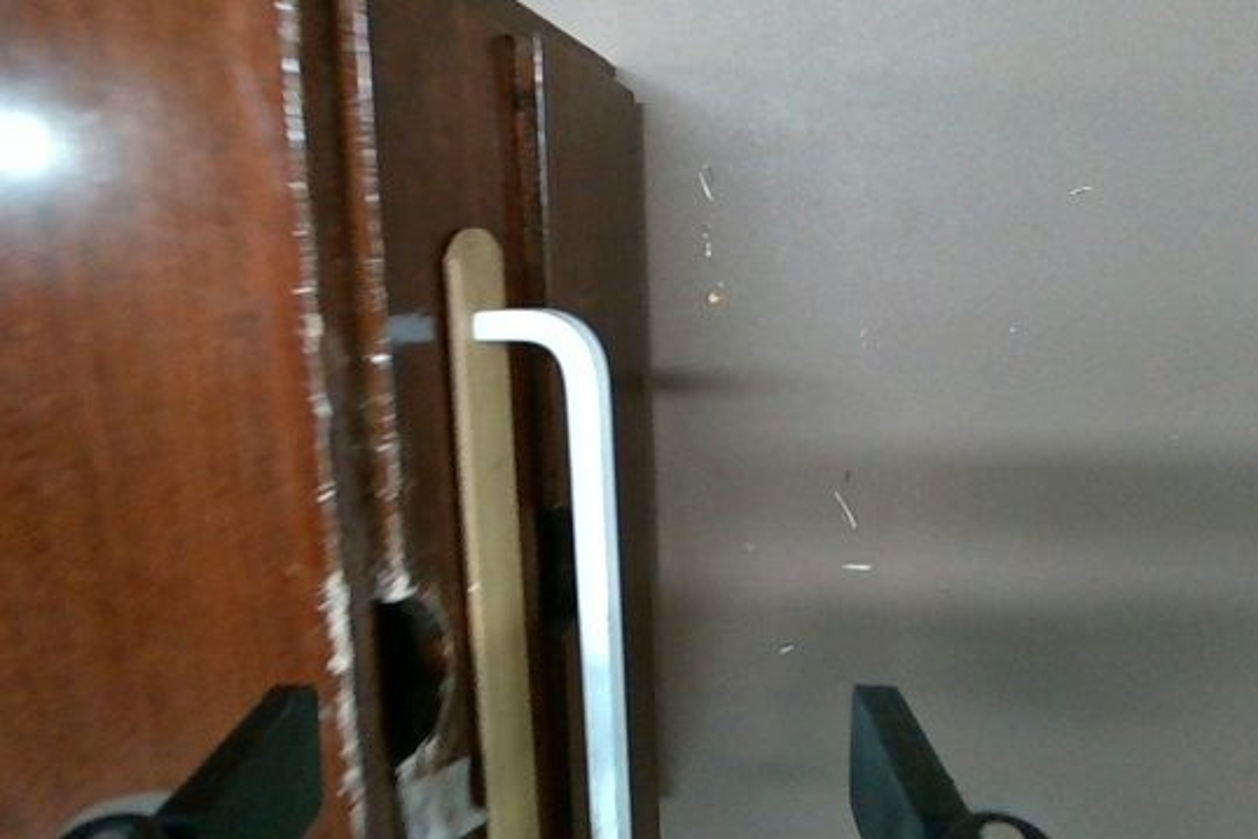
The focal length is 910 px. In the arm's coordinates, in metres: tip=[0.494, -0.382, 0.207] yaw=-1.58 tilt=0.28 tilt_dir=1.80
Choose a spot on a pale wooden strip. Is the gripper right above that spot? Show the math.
Pale wooden strip: pixel (489, 564)
Where the gripper would land: (759, 438)
Offset right in the image: about -0.041 m
Offset up in the image: about 0.006 m (as if seen from straight overhead; perspective puts the point's pixel below the landing spot)
Image right, in the arm's axes = (cos(yaw), sin(yaw)) = (cos(-1.58), sin(-1.58)) = (-0.009, -1.000)
Image up, in the arm's axes = (-sin(yaw), cos(yaw)) = (1.000, -0.009)
Move = offset right * image right + offset up * image up = -0.041 * (-0.009, -1.000) + 0.006 * (1.000, -0.009) = (0.006, 0.041) m
Goal = tip + move = (0.494, -0.382) + (0.006, 0.041) = (0.500, -0.341) m
Distance to move = sqrt(0.006^2 + 0.041^2) = 0.041 m
Lined up (within 0.02 m)? 0.041 >= 0.02, so no
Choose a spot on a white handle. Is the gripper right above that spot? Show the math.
White handle: pixel (588, 611)
Where the gripper would land: (759, 438)
Offset right in the image: about -0.018 m
Offset up in the image: about -0.006 m
Image right, in the arm's axes = (cos(yaw), sin(yaw)) = (cos(-1.58), sin(-1.58)) = (-0.009, -1.000)
Image up, in the arm's axes = (-sin(yaw), cos(yaw)) = (1.000, -0.009)
Move = offset right * image right + offset up * image up = -0.018 * (-0.009, -1.000) + (-0.006) * (1.000, -0.009) = (-0.006, 0.018) m
Goal = tip + move = (0.494, -0.382) + (-0.006, 0.018) = (0.488, -0.364) m
Distance to move = sqrt((-0.006)^2 + 0.018^2) = 0.019 m
Lined up (within 0.02 m)? 0.019 < 0.02, so yes
